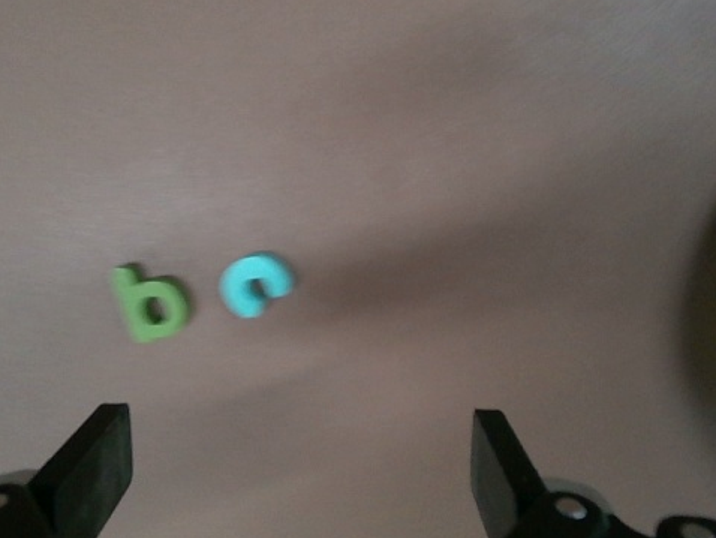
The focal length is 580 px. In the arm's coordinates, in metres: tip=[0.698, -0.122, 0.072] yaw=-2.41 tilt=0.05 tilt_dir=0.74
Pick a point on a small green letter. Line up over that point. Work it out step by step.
Small green letter: at (156, 309)
Where the gripper would land: (322, 352)
Offset right in the image ≈ -0.069 m
Offset up in the image ≈ 0.019 m
Image right, in the arm's axes = (cos(yaw), sin(yaw)) = (cos(-2.41), sin(-2.41)) = (-0.744, -0.668)
Image up, in the arm's axes = (-sin(yaw), cos(yaw)) = (0.668, -0.744)
Move = offset right × image right + offset up × image up = -0.069 × (-0.744, -0.668) + 0.019 × (0.668, -0.744) = (0.064, 0.032) m
Goal = tip + move = (0.698, -0.122) + (0.064, 0.032) = (0.762, -0.090) m
Length of the move = √(0.064² + 0.032²) = 0.072 m
Lined up before the move (within 0.02 m)? 0.072 ≥ 0.02, so no
